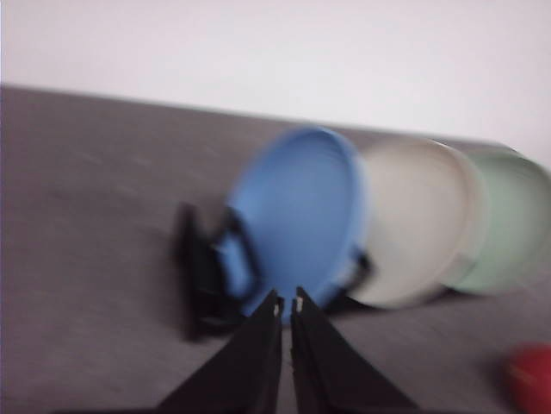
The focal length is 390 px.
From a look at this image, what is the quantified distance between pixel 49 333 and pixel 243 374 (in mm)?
346

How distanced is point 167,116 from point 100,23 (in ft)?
0.566

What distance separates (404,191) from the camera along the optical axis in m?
0.490

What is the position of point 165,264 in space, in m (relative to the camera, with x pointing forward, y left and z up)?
(0.444, 0.137, -0.066)

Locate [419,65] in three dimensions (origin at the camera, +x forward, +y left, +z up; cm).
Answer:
(84.3, -28.6, 30.2)

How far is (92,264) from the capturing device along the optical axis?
0.417 metres

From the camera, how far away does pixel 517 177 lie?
53.2 cm

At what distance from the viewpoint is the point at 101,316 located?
14.73 inches

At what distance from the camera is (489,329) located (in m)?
0.507

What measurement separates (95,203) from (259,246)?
213 millimetres

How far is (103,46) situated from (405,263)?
1.878 ft

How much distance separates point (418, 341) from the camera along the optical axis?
0.459 m

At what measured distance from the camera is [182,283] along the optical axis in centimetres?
42.9

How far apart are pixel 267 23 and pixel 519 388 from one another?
651 millimetres

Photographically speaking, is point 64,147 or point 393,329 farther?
point 64,147

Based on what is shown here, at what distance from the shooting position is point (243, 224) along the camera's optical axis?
1.463 ft

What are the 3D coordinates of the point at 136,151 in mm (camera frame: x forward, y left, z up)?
(598, 229, 83)

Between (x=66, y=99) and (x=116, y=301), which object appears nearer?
(x=116, y=301)

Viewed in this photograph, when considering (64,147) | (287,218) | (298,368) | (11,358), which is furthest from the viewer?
(64,147)

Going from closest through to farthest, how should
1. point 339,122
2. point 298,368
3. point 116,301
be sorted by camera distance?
point 298,368
point 116,301
point 339,122

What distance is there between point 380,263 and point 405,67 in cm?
53.5

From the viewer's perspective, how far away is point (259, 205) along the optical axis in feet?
1.538
